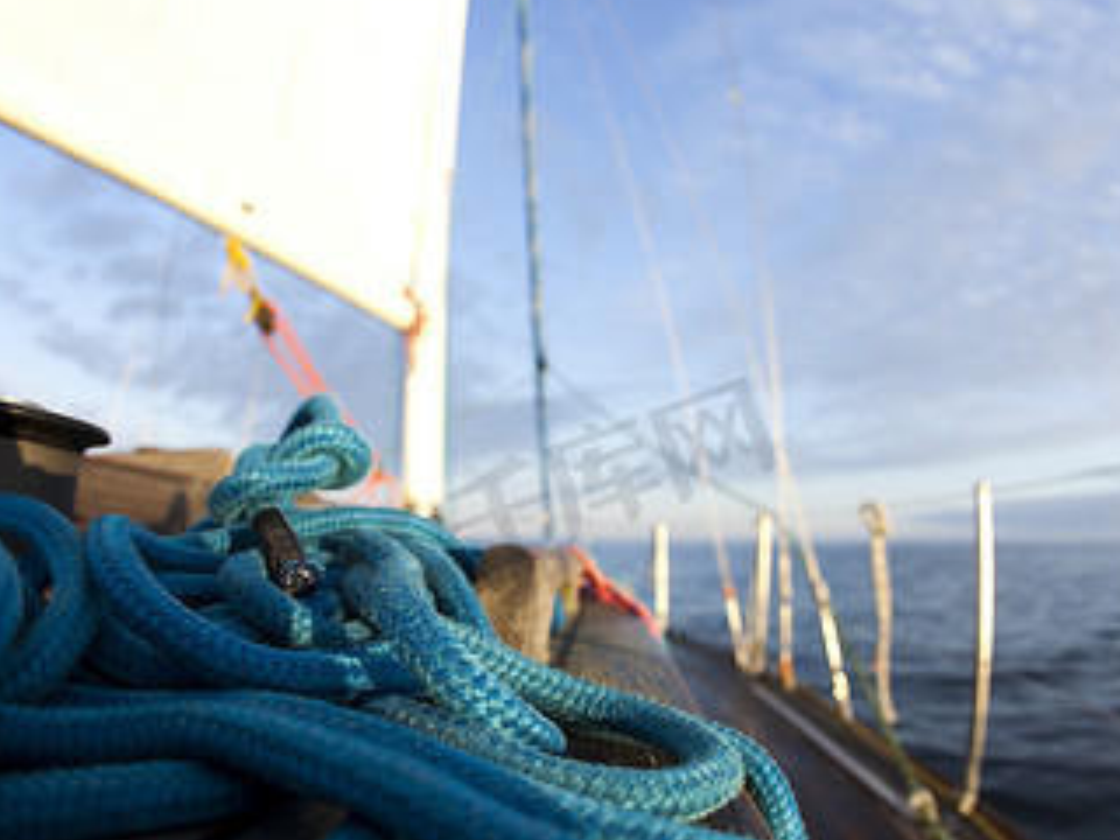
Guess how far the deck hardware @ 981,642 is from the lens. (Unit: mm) about 1466mm
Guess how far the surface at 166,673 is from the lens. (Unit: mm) about 527mm
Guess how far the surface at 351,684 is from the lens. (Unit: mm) about 531mm
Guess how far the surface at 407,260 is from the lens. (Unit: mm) about 1757mm
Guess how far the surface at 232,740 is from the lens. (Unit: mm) about 422mm
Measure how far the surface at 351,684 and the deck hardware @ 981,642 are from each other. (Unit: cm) about 130.2cm
